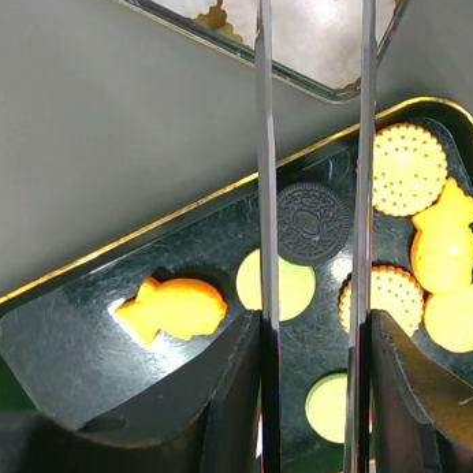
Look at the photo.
The gap from the gripper tips to the tray at (48, 349) is around 9.4 inches.
